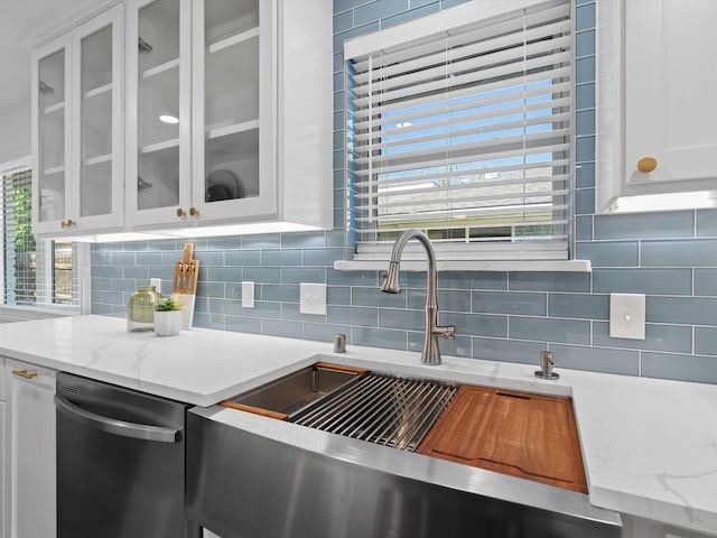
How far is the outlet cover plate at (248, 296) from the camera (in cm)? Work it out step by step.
Edge pixels: (248, 281), (248, 308)
Real span ≈ 12.3 cm
Span in pixels = 308 − 281 = 27 px
Focal length ≈ 390 px
Distance = focal length × real span ÷ span in pixels = 390 × 12.3 ÷ 27 = 177.7 cm
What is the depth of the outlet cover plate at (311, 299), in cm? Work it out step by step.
Edge pixels: (313, 282), (313, 314)
Real span ≈ 13.2 cm
Span in pixels = 314 − 282 = 32 px
Distance = focal length × real span ÷ span in pixels = 390 × 13.2 ÷ 32 = 160.9 cm
